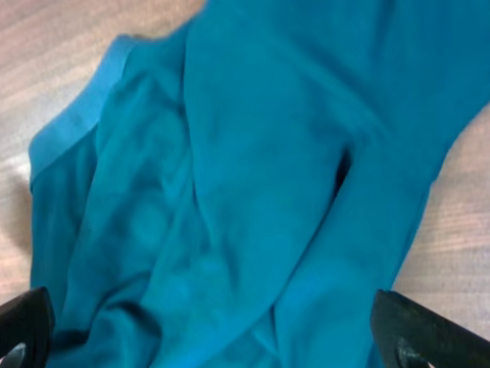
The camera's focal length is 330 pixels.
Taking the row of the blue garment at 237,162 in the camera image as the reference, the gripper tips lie below it.
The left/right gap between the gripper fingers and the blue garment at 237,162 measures 1.3 cm right.
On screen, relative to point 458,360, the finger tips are higher.
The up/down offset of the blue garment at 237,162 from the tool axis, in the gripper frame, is 2.2 cm down.
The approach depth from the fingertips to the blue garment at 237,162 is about 17.3 cm.
